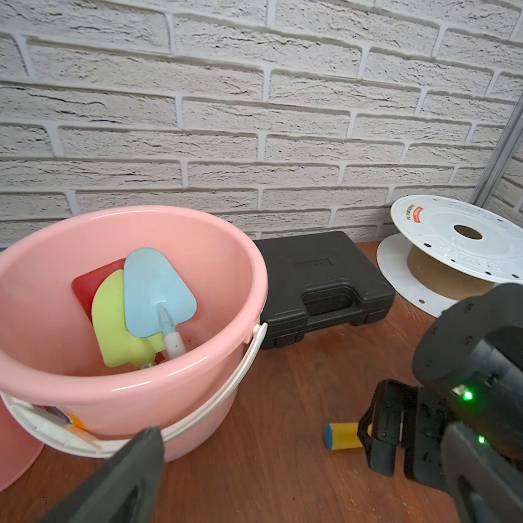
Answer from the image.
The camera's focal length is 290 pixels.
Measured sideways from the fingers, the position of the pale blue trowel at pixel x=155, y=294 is 17 cm to the left.
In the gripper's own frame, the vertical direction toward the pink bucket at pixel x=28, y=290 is down.
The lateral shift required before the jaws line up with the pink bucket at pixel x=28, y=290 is 24 cm to the left.
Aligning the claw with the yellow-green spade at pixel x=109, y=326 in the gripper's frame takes 20 cm to the left and 10 cm down.
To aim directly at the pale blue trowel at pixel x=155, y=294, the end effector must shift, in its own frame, down.
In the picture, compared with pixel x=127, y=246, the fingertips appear lower.
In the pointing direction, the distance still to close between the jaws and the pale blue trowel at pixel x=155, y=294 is 22 cm.
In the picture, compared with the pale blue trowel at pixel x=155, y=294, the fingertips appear lower.
